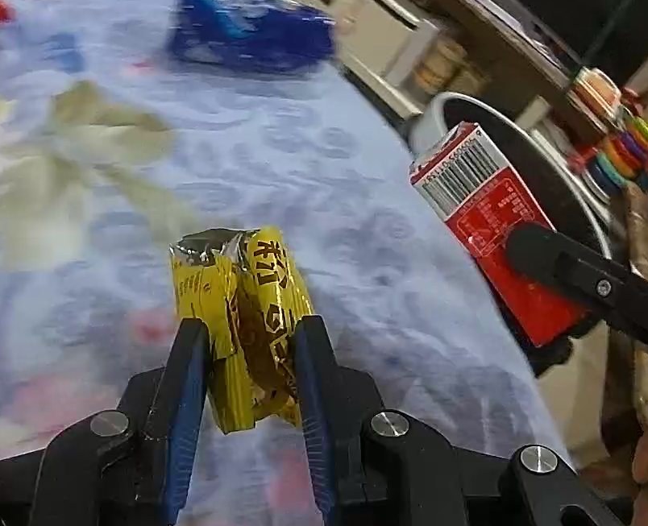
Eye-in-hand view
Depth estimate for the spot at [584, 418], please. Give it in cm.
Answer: 55.1
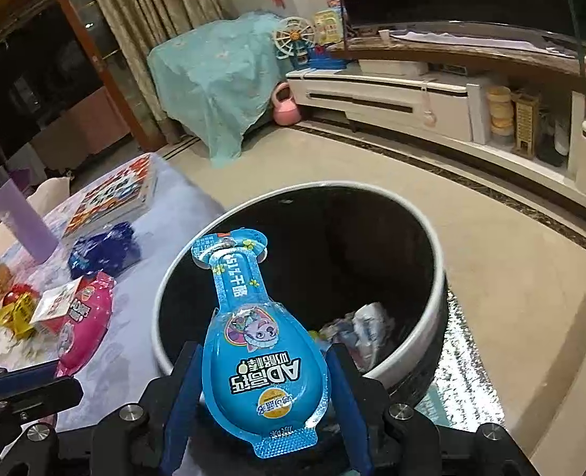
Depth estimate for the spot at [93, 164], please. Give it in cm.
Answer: 321.4
